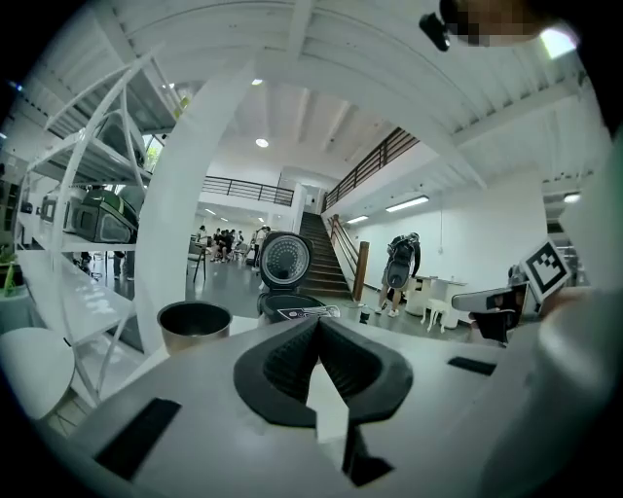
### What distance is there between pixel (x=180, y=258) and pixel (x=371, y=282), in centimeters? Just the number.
451.4

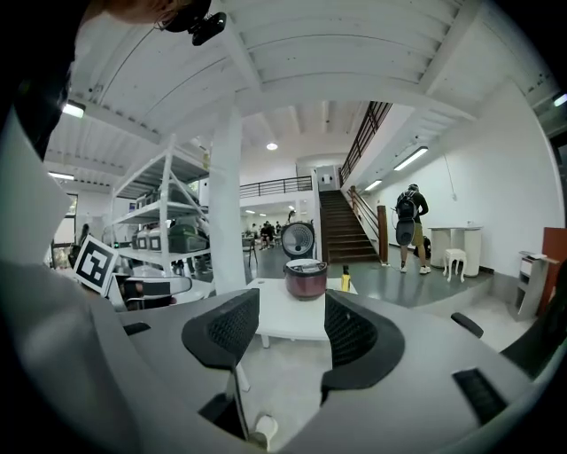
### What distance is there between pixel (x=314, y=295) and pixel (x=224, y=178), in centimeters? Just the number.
120.1

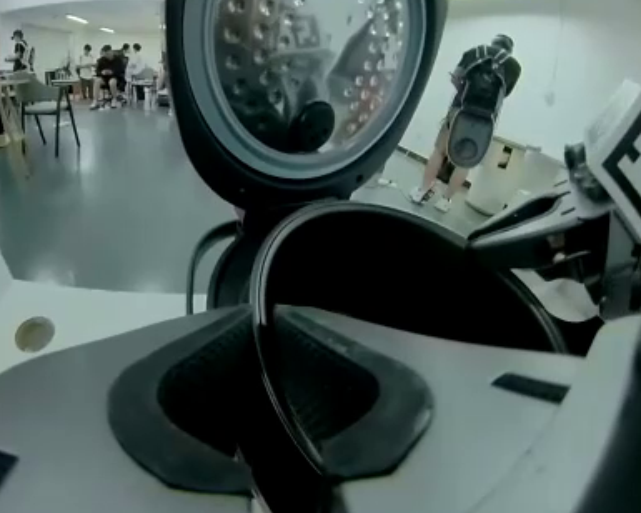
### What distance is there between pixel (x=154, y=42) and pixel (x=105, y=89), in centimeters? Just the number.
145.1

